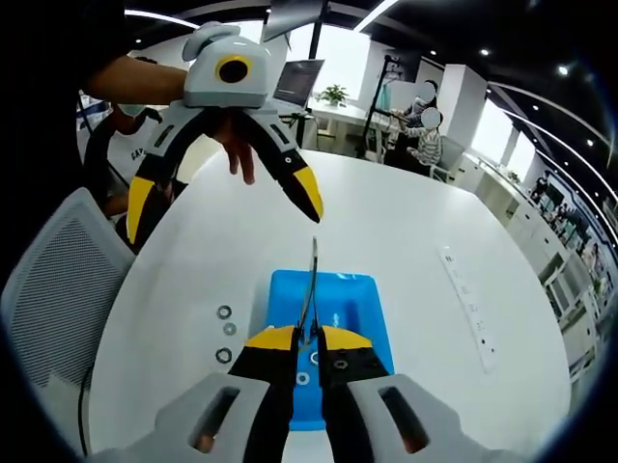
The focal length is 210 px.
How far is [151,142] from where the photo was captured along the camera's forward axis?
0.111 m

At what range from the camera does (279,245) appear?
32.6 centimetres

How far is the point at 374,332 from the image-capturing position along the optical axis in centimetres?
20.3

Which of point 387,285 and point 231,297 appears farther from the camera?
point 387,285

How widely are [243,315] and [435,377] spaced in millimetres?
270

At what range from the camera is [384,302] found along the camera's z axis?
0.276 meters

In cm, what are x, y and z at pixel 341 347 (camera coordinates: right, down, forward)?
(1.4, 5.1, 8.3)

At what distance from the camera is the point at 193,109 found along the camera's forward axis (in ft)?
0.431

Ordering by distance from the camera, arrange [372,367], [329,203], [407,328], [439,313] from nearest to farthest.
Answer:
[372,367], [407,328], [439,313], [329,203]

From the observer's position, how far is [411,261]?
348 mm

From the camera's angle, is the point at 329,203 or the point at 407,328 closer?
the point at 407,328

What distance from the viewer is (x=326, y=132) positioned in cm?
322.5

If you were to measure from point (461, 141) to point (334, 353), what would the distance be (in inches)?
183.09

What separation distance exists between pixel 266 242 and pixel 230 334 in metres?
0.162

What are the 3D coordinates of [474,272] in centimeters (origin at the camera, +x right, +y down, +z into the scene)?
(38.1, 8.5, 35.5)

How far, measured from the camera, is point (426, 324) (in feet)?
0.824

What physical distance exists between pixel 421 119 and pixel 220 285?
92.13 inches

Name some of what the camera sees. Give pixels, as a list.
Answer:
- tweezers (311, 280)
